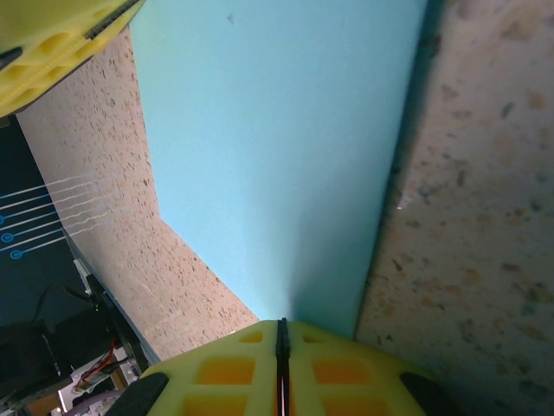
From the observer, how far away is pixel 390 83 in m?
0.048

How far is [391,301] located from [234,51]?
0.060m

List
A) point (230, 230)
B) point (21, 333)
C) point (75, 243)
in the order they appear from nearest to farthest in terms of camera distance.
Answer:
point (230, 230) → point (21, 333) → point (75, 243)

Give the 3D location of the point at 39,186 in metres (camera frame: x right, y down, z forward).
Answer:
(-0.432, -0.045, 0.607)

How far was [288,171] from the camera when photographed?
73 mm

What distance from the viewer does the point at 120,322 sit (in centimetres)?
40.3

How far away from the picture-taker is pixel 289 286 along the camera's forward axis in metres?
0.089

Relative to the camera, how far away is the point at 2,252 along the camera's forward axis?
2.007 feet

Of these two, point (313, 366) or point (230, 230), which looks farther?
point (230, 230)

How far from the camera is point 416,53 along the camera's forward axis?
4.4 centimetres

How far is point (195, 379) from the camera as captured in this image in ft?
0.202

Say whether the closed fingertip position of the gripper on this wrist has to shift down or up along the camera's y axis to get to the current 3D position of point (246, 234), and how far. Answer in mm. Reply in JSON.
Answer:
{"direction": "up", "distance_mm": 28}

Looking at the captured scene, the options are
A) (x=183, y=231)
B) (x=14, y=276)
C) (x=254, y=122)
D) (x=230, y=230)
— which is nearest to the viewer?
(x=254, y=122)

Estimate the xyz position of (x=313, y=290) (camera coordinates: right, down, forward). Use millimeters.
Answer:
(9, 19, 81)

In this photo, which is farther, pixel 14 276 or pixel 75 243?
pixel 14 276

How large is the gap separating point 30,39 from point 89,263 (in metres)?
0.502

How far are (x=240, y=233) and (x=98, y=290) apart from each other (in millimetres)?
455

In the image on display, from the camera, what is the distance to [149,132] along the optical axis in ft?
0.411

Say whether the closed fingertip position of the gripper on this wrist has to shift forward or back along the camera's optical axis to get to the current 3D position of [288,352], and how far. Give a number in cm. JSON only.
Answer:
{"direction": "back", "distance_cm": 2.2}

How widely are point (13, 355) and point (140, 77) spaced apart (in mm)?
399

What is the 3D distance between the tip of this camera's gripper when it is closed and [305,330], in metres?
0.014

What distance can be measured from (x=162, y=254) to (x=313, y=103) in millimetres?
136

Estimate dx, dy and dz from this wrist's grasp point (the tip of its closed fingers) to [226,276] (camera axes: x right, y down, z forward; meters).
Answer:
(-0.020, -0.012, 0.027)

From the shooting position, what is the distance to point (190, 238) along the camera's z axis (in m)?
0.133

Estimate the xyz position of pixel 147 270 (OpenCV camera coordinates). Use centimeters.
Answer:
(-8.3, 3.7, 21.4)

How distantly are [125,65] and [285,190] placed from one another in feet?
0.283

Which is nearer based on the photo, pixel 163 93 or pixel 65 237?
pixel 163 93
